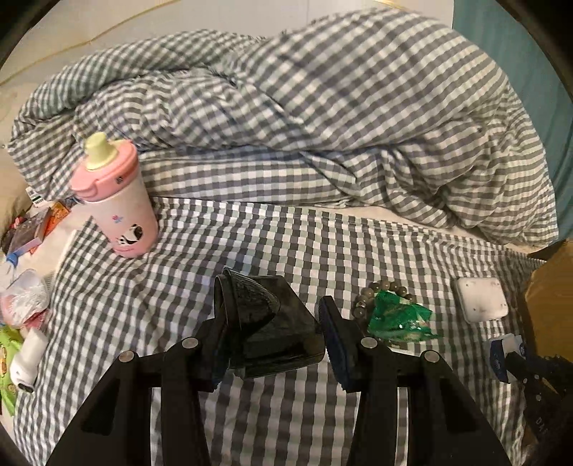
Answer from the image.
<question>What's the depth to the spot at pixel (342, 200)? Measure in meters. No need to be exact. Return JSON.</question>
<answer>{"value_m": 0.32}</answer>
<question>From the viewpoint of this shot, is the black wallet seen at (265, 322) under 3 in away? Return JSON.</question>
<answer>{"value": false}</answer>
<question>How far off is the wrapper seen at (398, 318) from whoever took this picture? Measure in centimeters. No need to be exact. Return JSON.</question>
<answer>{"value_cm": 17}</answer>
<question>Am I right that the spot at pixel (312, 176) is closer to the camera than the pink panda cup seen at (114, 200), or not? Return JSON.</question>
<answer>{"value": false}</answer>
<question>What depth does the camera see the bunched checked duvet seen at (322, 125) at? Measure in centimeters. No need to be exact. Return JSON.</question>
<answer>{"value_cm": 22}</answer>
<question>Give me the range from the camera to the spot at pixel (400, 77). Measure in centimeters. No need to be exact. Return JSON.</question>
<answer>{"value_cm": 16}</answer>
